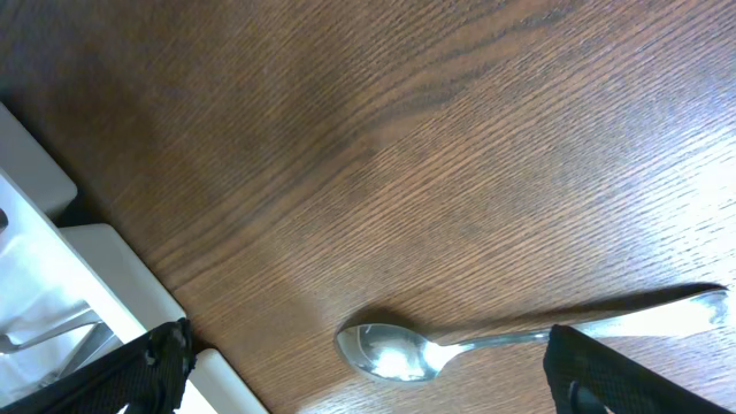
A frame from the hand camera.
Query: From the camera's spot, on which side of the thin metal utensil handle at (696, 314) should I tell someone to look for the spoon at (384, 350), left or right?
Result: left
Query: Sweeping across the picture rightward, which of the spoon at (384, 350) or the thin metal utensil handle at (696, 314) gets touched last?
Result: the thin metal utensil handle
